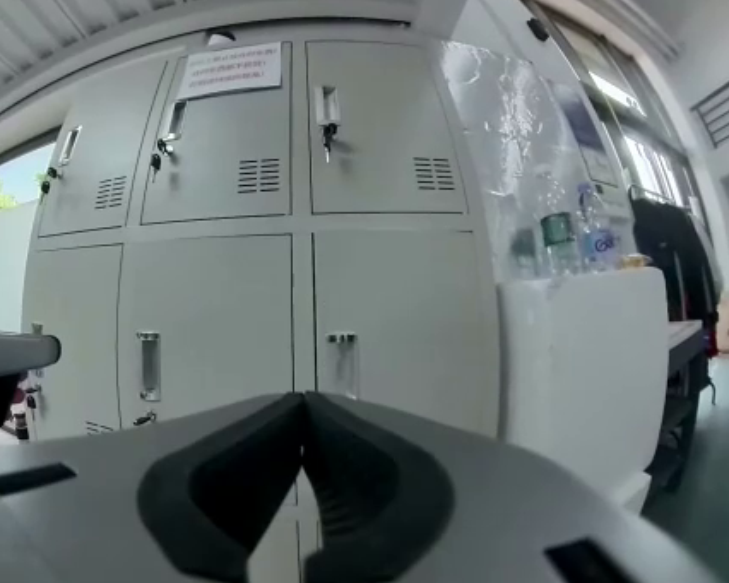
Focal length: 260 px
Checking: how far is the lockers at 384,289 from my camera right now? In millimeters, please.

Roughly 378 millimeters.

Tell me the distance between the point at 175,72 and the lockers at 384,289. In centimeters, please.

62.1 centimeters or so.

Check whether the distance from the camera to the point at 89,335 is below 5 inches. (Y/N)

N

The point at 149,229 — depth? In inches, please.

Approximately 12.4 inches.

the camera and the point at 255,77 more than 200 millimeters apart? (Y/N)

Y

